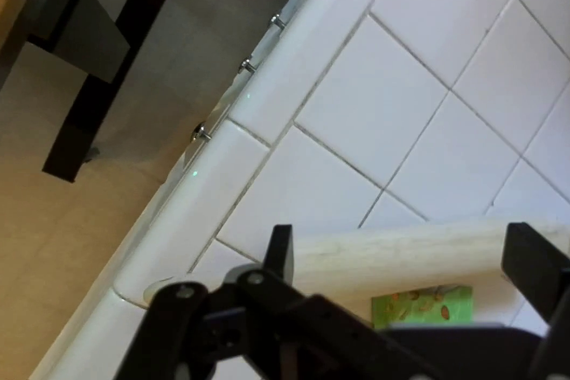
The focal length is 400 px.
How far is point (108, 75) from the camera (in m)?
0.86
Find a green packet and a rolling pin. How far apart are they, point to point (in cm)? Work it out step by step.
Green packet: pixel (426, 306), depth ≈ 37.5 cm
Rolling pin: pixel (399, 256), depth ≈ 30.7 cm
Gap in the image plane ≈ 7.0 cm
Depth gap = 37.5 - 30.7 = 6.8 cm
Total distance = √(gap in the image plane² + depth gap²) = √(7.0² + 6.8²) = 9.8 cm
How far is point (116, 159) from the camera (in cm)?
114.2
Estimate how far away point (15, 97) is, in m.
1.03
